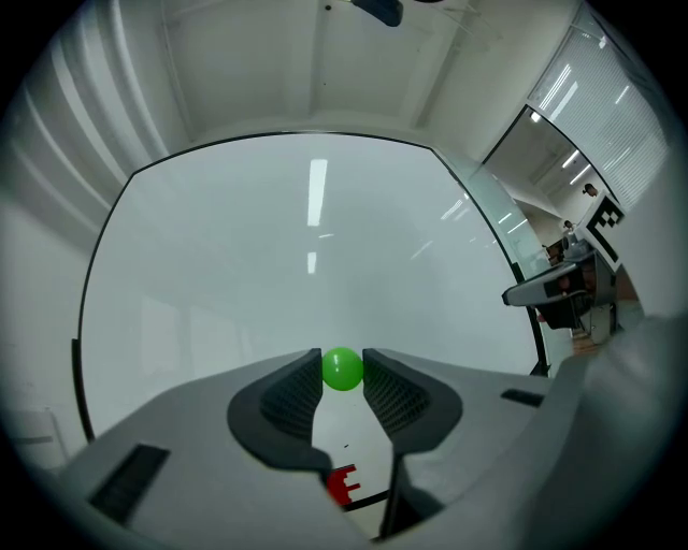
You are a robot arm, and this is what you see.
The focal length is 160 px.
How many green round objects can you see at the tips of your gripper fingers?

One

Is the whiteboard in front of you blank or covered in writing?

Mostly blank

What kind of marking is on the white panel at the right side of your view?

It has a black-and-white, blocky square marker pattern like a fiducial tag.

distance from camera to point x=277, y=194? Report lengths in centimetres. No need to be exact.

30

